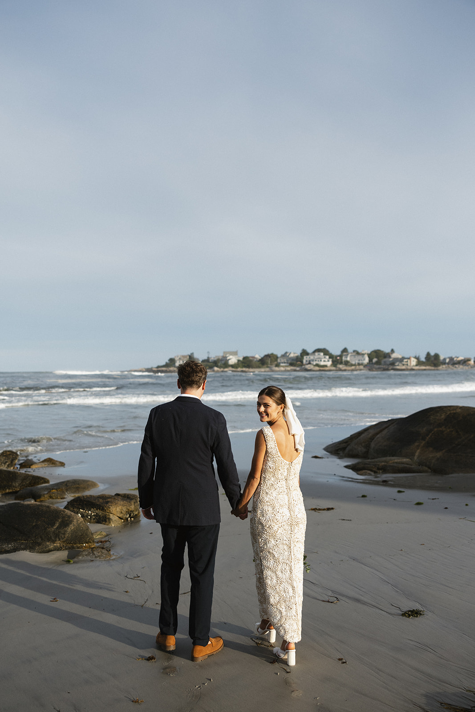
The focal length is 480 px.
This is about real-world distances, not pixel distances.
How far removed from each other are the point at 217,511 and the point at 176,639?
3.68 ft

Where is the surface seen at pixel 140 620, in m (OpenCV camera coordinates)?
(-0.80, 2.18, 3.95)

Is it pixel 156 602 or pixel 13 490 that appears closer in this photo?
pixel 156 602

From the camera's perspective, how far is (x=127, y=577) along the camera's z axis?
192 inches

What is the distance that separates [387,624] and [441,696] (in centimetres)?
89

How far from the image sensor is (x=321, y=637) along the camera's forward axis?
3613mm

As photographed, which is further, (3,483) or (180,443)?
(3,483)

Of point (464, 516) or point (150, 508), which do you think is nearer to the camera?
point (150, 508)

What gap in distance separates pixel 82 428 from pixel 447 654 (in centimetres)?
1663

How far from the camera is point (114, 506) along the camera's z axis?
274 inches

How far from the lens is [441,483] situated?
8938 mm

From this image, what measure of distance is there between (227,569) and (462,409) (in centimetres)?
789

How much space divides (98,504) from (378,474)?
19.1ft

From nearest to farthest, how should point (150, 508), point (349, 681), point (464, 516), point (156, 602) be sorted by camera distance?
point (349, 681) < point (150, 508) < point (156, 602) < point (464, 516)

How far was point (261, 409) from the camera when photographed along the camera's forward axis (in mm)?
3457

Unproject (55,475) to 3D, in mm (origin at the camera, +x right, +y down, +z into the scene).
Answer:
(-3926, 2568, 10328)

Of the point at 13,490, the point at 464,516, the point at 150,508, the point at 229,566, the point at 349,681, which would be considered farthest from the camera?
the point at 13,490

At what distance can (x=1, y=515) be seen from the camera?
5.89m

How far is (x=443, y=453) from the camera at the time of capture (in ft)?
33.1

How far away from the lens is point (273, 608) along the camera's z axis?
334 centimetres

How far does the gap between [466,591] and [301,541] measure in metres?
2.00

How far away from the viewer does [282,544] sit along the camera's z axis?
10.9 ft

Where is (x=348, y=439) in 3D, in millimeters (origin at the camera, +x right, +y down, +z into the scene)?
(3037, 2278, 13070)
